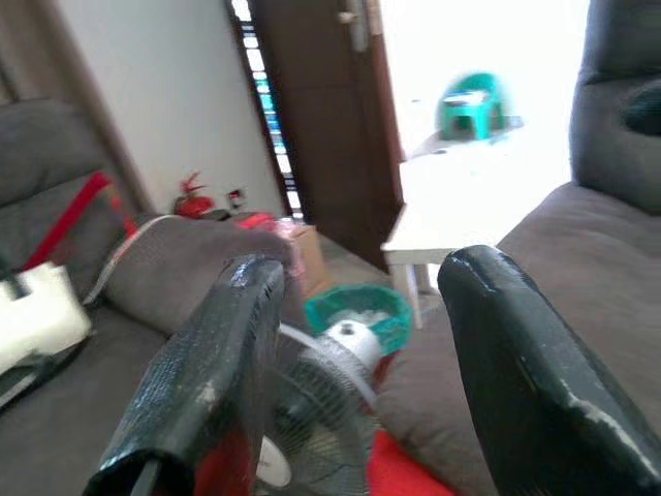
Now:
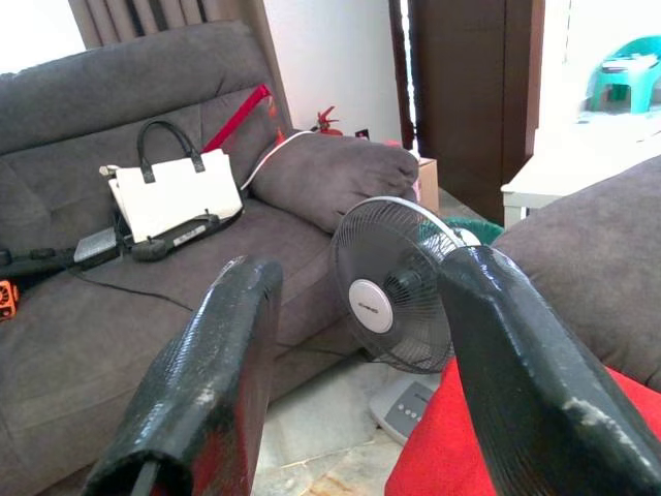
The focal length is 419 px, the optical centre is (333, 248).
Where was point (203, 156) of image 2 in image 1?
[27, 274]
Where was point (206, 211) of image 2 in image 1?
[33, 351]
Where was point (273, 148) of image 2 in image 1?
[123, 243]
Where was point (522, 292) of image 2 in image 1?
on the gripper
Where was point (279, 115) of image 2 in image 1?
[127, 200]
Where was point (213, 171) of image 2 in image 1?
[41, 293]
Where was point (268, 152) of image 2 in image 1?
[117, 249]
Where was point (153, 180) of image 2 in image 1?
out of view
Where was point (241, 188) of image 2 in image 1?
[85, 302]
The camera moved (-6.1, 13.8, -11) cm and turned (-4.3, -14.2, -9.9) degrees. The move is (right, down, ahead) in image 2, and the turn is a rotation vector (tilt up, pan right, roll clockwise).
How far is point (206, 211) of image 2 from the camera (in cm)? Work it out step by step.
In image 1: (33, 351)
Lens distortion: small
Corrected for the turn = (33, 351) rotated by (4.3, 14.2, 9.9) degrees = (162, 270)
Disparity in y = 270 - 211 = 59 px
Pixels from centre = 270 - 248 = 22 px
Depth = (focal length · move down - pixels from centre · move ahead) / disparity = (419 · 13.8 - 22 · (-11)) / 59 = (5782.2 - (-242)) / 59 = 6024.2 / 59 = 102.1 cm
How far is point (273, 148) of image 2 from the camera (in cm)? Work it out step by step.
In image 1: (123, 243)
Lens distortion: small
Corrected for the turn = (123, 243) rotated by (4.3, 14.2, 9.9) degrees = (246, 188)
Disparity in y = 188 - 148 = 40 px
Pixels from centre = 188 - 248 = -60 px
Depth = (focal length · move down - pixels from centre · move ahead) / disparity = (419 · 13.8 - (-60) · (-11)) / 40 = (5782.2 - 660) / 40 = 5122.2 / 40 = 128.1 cm
